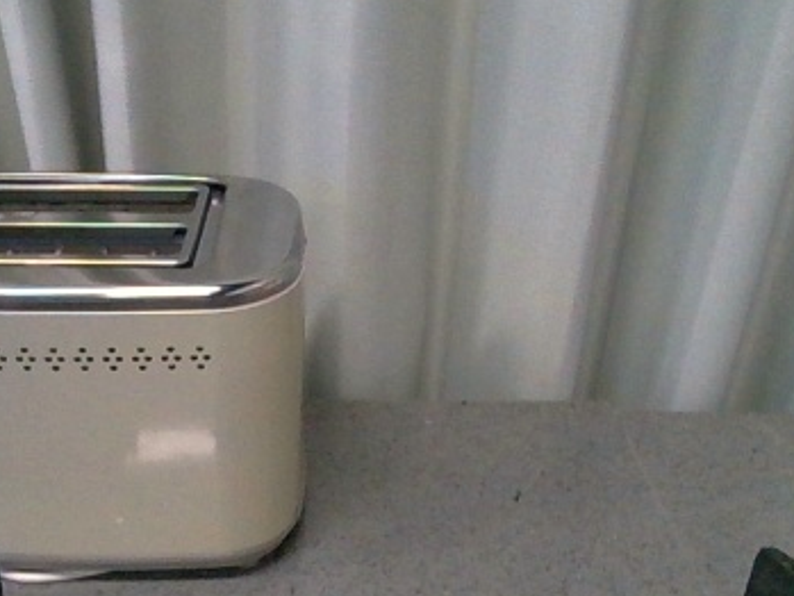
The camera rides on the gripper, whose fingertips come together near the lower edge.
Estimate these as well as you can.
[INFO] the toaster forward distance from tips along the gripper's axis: 0.28m.
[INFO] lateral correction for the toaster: Left.
